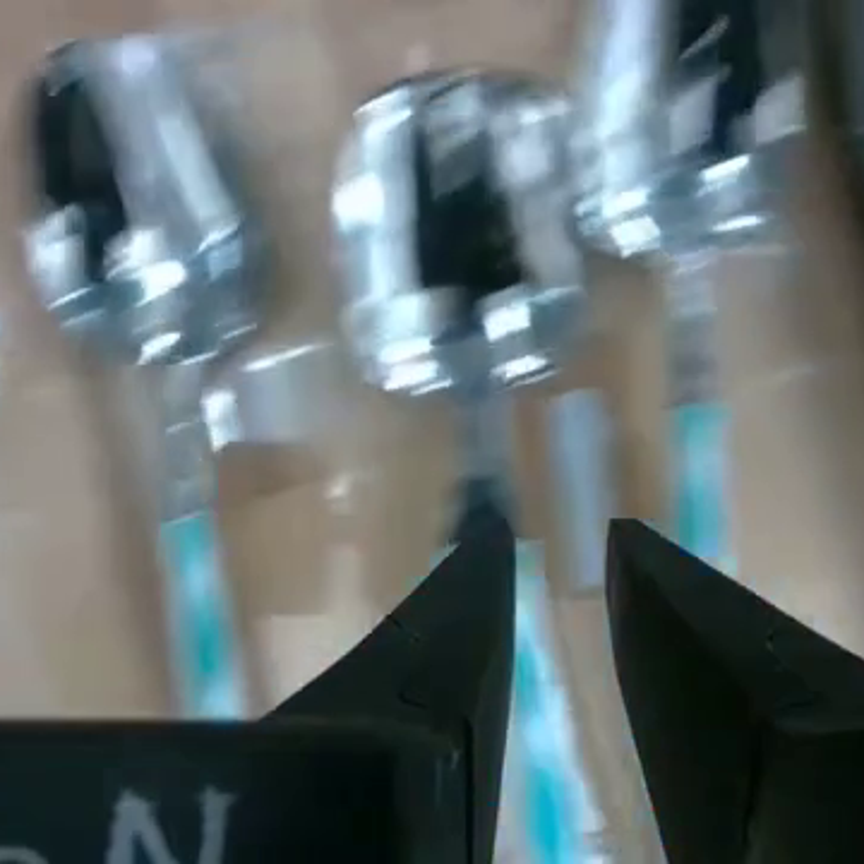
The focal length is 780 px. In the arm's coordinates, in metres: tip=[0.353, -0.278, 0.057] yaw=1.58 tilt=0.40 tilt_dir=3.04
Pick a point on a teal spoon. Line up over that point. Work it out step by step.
Teal spoon: pixel (462, 267)
Spot straight below the gripper: (543, 527)
Error right in the image ~ -0.017 m
Error up in the image ~ 0.047 m
Image right, in the arm's axes = (cos(yaw), sin(yaw)) = (cos(1.58), sin(1.58)) = (-0.009, 1.000)
Image up, in the arm's axes = (-sin(yaw), cos(yaw)) = (-1.000, -0.009)
Move = error right * image right + error up * image up = -0.017 * (-0.009, 1.000) + 0.047 * (-1.000, -0.009) = (-0.047, -0.017) m
New position = tip + move = (0.353, -0.278) + (-0.047, -0.017) = (0.306, -0.295) m
Length of the move = sqrt((-0.047)**2 + (-0.017)**2) = 0.050 m
Lined up before the move (within 0.02 m)? 0.050 >= 0.02, so no
